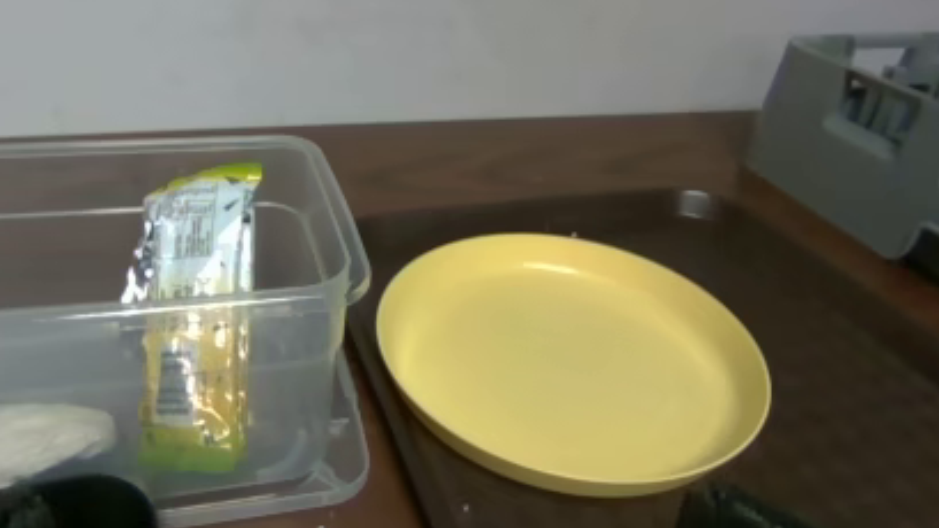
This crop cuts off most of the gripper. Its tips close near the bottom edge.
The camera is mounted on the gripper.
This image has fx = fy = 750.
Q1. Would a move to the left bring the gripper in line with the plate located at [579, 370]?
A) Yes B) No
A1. B) No

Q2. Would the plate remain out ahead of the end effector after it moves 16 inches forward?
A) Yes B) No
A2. B) No

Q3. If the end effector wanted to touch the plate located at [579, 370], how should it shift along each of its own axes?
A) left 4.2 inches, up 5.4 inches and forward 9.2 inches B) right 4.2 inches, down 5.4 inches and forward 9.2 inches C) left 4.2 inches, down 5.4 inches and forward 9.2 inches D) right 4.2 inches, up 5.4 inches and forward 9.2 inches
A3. B) right 4.2 inches, down 5.4 inches and forward 9.2 inches

